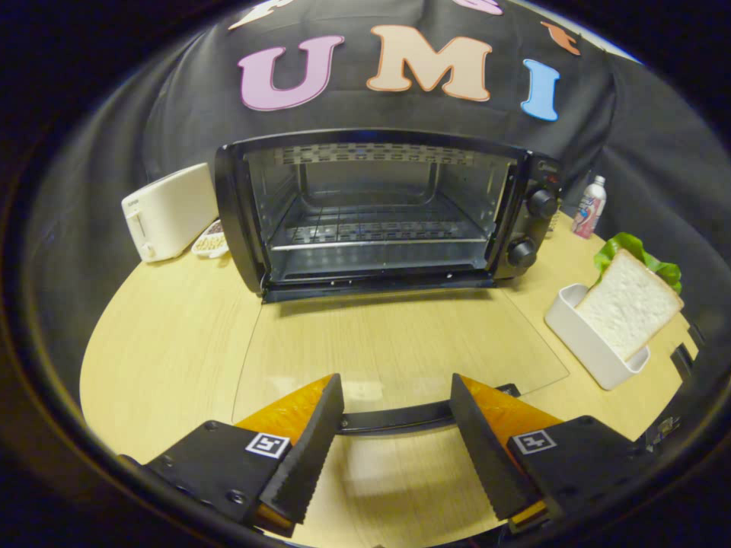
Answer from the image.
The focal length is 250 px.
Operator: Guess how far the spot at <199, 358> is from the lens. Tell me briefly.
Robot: About 8.2 in.
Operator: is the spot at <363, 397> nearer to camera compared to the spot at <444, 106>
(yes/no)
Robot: Yes.
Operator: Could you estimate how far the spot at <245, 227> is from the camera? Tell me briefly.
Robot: I'd estimate 8.3 in.
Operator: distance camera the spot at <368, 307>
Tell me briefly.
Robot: Roughly 10.9 in.
